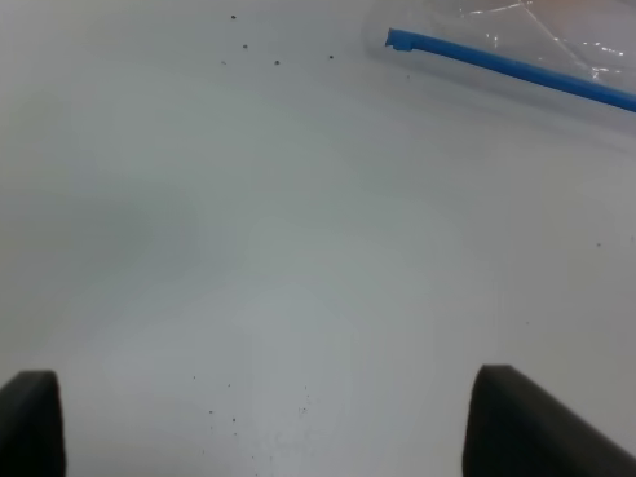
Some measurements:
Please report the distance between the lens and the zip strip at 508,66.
18.3 inches
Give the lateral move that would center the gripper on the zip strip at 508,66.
6.1 inches to the right
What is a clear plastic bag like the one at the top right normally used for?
It is normally used for holding and storing things.
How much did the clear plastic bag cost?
Can't tell from the photo.
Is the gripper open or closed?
The gripper is open, with its two dark fingers wide apart.
